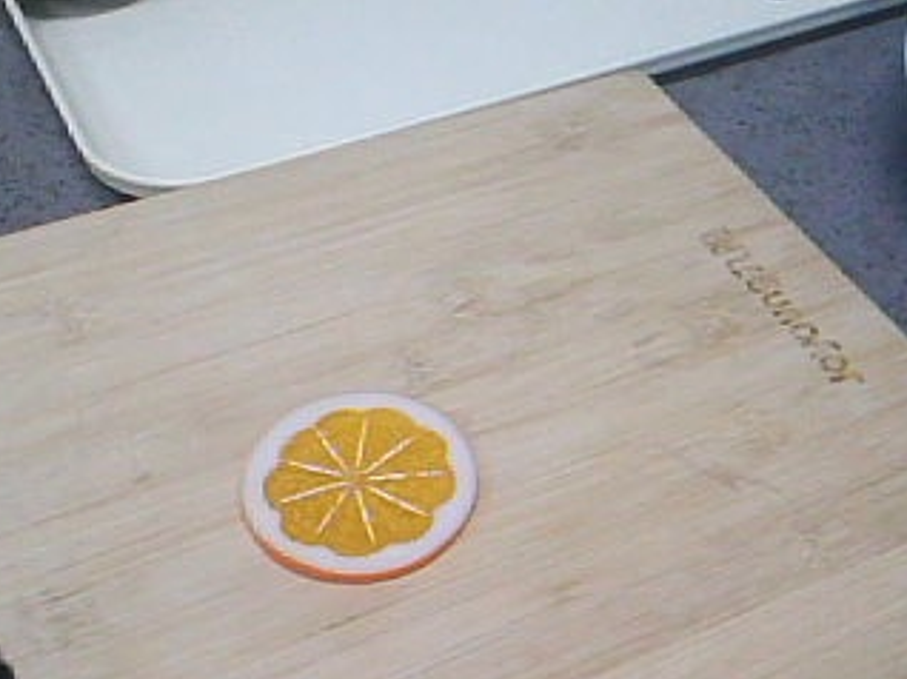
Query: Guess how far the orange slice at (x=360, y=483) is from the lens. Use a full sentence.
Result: The orange slice at (x=360, y=483) appears at a camera distance of 34.1cm.
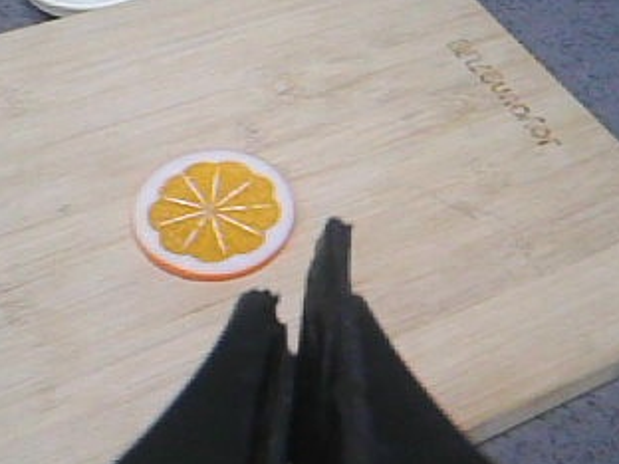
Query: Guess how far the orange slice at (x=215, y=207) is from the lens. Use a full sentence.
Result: The orange slice at (x=215, y=207) appears at a camera distance of 34.6cm.
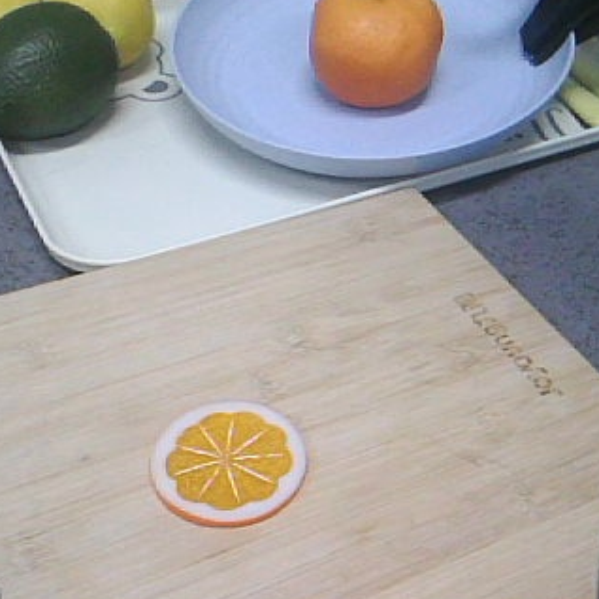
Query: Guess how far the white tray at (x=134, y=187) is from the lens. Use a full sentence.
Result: The white tray at (x=134, y=187) appears at a camera distance of 49.0cm.
